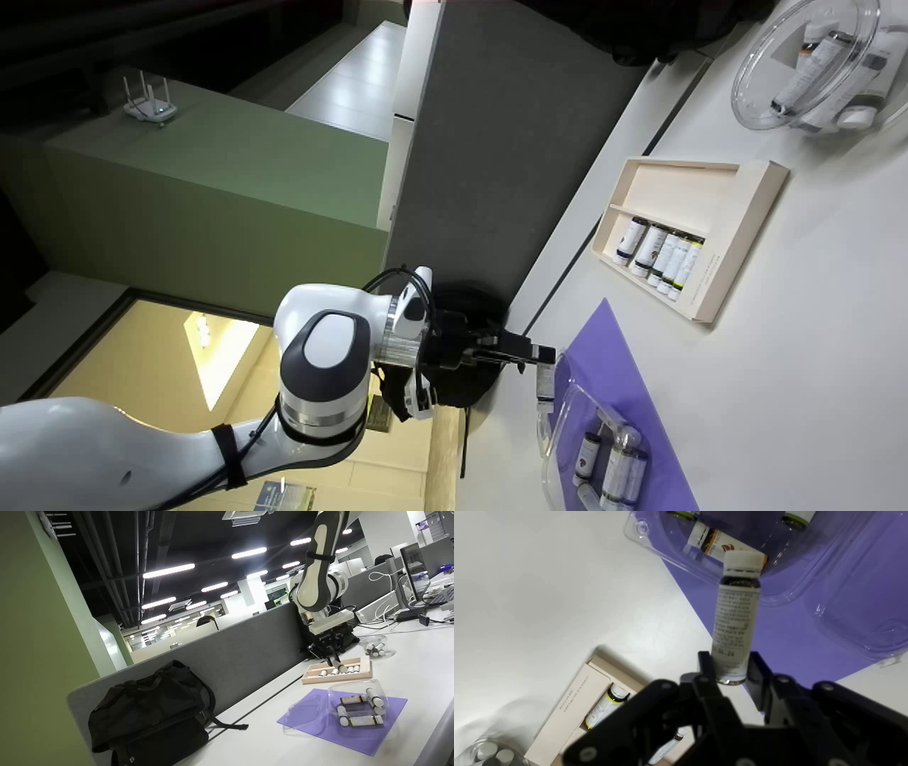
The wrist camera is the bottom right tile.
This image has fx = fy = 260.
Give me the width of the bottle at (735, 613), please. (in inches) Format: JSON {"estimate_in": 0.9}
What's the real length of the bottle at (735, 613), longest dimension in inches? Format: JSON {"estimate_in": 3.1}
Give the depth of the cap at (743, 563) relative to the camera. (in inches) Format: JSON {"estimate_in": 5.6}
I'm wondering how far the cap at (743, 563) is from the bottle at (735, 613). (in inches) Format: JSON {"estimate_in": 1.1}
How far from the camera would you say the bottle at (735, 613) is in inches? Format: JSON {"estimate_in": 5.8}
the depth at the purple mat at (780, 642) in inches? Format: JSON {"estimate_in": 11.9}
